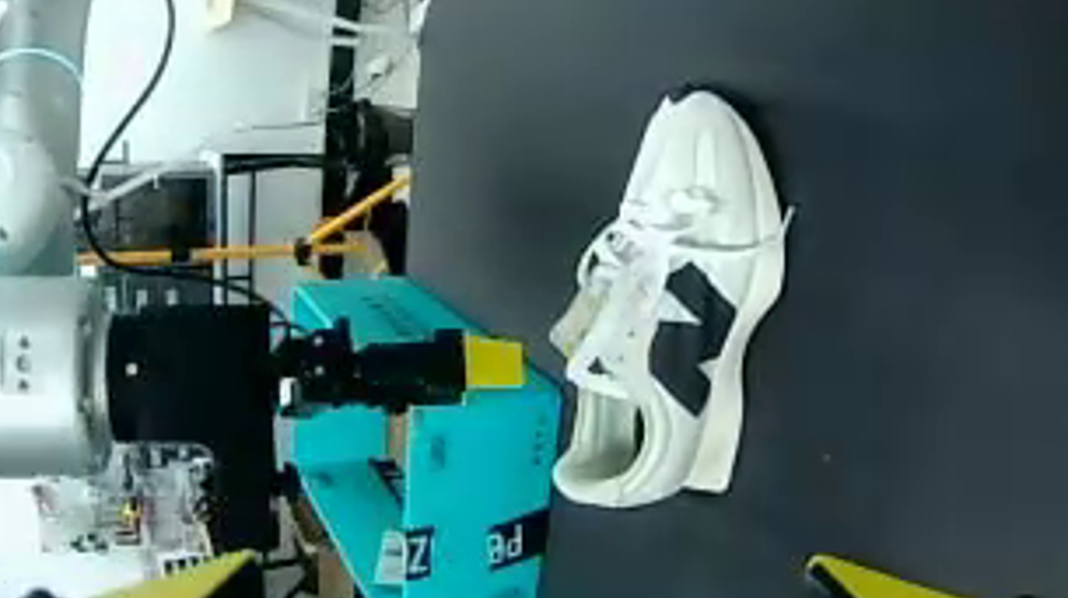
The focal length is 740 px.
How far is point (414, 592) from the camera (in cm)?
66.7
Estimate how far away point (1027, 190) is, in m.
0.31
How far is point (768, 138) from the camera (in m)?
0.46
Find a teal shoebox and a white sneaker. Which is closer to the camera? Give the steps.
Teal shoebox: pixel (432, 494), depth: about 64.4 cm
White sneaker: pixel (691, 260), depth: about 46.2 cm
Comparison: 46.2 < 64.4
Answer: white sneaker
